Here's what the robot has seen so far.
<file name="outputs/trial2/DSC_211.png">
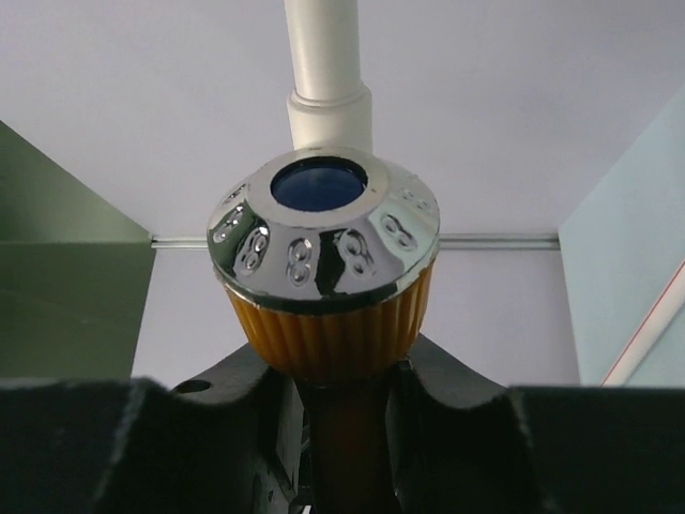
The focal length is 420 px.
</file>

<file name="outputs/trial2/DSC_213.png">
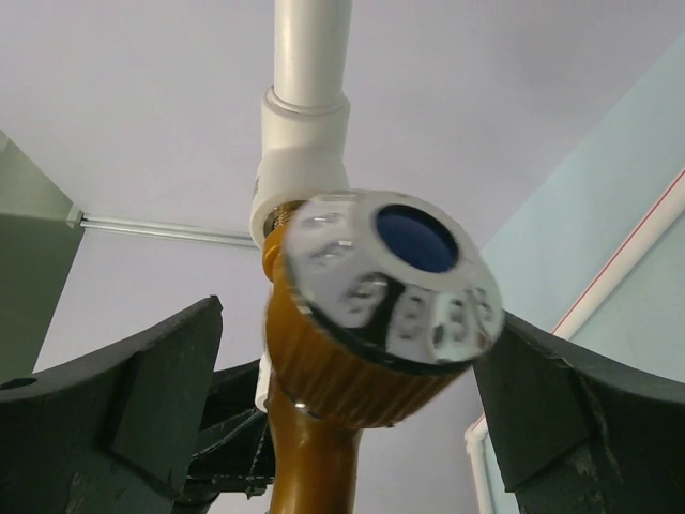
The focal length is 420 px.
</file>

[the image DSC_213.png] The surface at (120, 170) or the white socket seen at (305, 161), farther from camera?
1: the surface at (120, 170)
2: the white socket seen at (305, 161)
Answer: 1
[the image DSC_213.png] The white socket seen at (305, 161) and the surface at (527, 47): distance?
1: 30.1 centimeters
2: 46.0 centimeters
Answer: 2
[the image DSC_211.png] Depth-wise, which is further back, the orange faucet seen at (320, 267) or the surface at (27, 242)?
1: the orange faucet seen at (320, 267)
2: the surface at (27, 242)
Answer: 2
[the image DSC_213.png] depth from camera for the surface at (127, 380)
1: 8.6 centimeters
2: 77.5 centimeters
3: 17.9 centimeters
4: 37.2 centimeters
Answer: 1
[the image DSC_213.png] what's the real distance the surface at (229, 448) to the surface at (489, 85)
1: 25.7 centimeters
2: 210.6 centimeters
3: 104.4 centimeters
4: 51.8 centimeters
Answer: 4
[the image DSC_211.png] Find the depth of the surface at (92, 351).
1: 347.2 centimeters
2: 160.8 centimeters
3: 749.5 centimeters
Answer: 2
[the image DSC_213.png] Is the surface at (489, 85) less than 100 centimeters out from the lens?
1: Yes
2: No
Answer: 1
